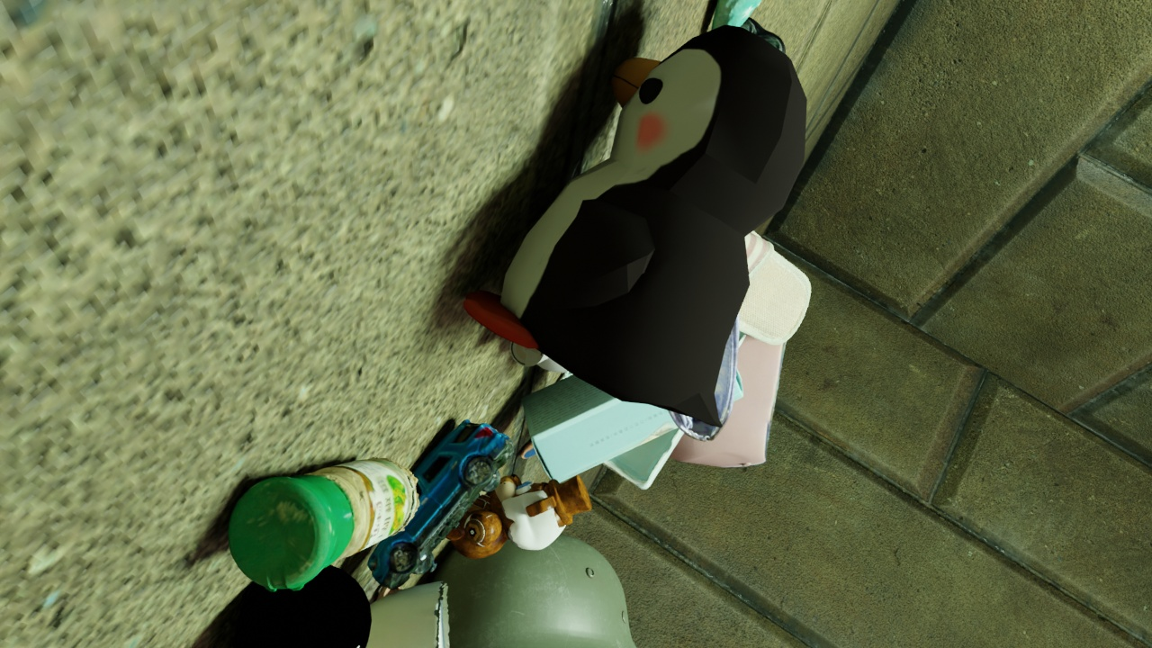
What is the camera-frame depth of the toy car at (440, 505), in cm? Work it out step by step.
Opposite edges: (496, 429), (376, 582)
Real size across the line of sight ≈ 12.5 cm
Size in pixels = √((496 - 376)² + (582 - 429)²) = 194 px
Focal length ≈ 830 px
Depth = focal length × real size / size in pixels = 830 × 12.5 / 194 = 53.5 cm
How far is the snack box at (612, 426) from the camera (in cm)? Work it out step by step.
Opposite edges: (523, 400), (671, 454)
Real size across the line of sight ≈ 13.0 cm
Size in pixels = √((671 - 523)² + (454 - 400)²) = 158 px
Depth = focal length × real size / size in pixels = 830 × 13.0 / 158 = 68.3 cm
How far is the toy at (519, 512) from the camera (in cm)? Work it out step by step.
Opposite edges: (452, 530), (591, 510)
Real size across the line of sight ≈ 10.6 cm
Size in pixels = √((591 - 452)² + (530 - 510)²) = 140 px
Depth = focal length × real size / size in pixels = 830 × 10.6 / 140 = 62.8 cm
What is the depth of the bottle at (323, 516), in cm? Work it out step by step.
Opposite edges: (237, 566), (404, 468)
Real size across the line of sight ≈ 8.4 cm
Size in pixels = √((404 - 237)² + (566 - 468)²) = 194 px
Depth = focal length × real size / size in pixels = 830 × 8.4 / 194 = 35.9 cm
